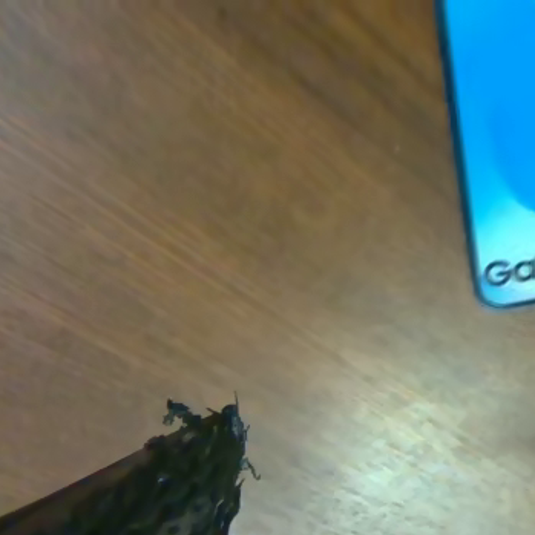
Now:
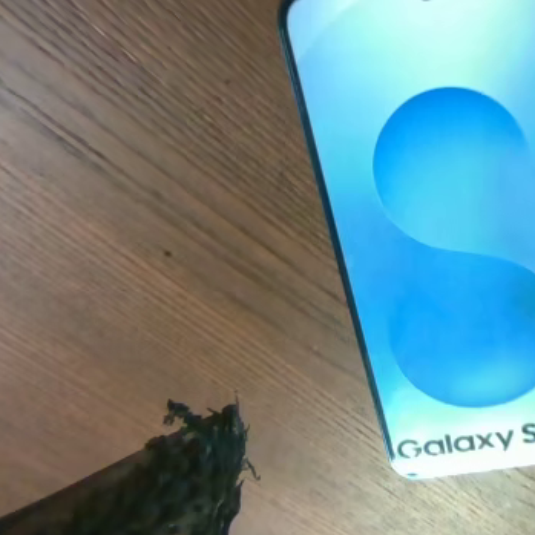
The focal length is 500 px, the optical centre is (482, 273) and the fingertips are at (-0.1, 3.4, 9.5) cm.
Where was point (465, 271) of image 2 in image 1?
out of view
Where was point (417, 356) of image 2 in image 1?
[518, 155]
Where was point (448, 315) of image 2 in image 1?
out of view
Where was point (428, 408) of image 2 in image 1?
[522, 224]
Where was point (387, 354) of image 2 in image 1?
[485, 153]
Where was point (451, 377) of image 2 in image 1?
out of view
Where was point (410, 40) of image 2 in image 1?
out of view
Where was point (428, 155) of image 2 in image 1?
out of view
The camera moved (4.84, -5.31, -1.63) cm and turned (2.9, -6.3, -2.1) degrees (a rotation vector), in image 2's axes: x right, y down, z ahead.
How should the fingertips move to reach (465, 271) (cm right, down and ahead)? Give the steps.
Same point in image 1: out of view, so can't triangulate
Estimated depth: about 15.1 cm
Right of the camera = (x - centre x) * depth / focal length = (465 - 482) * 15.1 / 500 = -0.5 cm
Down from the camera = (y - centre y) * depth / focal length = (271 - 273) * 15.1 / 500 = -0.1 cm
From the fingertips = (right, down, depth) - fingertips = (-0.5, -0.1, 15.1) - (-0.1, 3.4, 9.5) = (-0.4, -3.5, 5.6) cm
Between the fingers? no
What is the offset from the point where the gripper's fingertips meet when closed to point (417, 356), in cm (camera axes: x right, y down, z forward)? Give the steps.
Same point in image 1: (518, 155)
Lens distortion: small
Without the rotation = (518, 155) rotated by (-2.9, 6.3, 2.1) degrees = (577, 182)
Disparity in y = 182 - 356 = -174 px
Pixels from centre = 182 - 273 = -91 px
Depth = (focal length * move down - pixels from centre * move ahead) / disparity = (500 * (-5.31) - (-91) * (-1.63)) / (-174) = (-2655 - 148.33) / (-174) = -2803.33 / (-174) = 16.1 cm
Right of the camera = (x - centre x) * depth / focal length = (417 - 482) * 16.1 / 500 = -2.1 cm
Down from the camera = (y - centre y) * depth / focal length = (356 - 273) * 16.1 / 500 = 2.7 cm
From the fingertips = (right, down, depth) - fingertips = (-2.1, 2.7, 16.1) - (-0.1, 3.4, 9.5) = (-2.0, -0.7, 6.6) cm
Between the fingers? no
